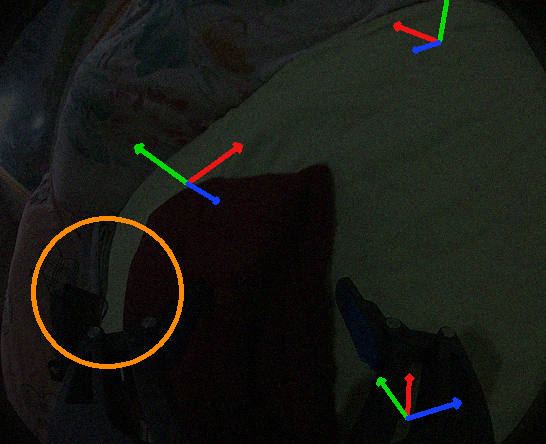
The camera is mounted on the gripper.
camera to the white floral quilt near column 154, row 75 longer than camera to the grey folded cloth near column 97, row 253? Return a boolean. false
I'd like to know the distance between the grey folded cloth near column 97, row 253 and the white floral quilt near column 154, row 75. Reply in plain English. The distance is about 56.0 centimeters.
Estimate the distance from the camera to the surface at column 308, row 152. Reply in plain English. That's 19.4 centimeters.
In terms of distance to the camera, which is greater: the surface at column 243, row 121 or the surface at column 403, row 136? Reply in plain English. Probably the surface at column 243, row 121.
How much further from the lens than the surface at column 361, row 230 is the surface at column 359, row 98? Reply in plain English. by 4.2 centimeters
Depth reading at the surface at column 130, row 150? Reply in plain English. It's 41.3 centimeters away.
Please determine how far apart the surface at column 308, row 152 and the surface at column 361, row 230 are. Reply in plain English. roughly 9.9 centimeters
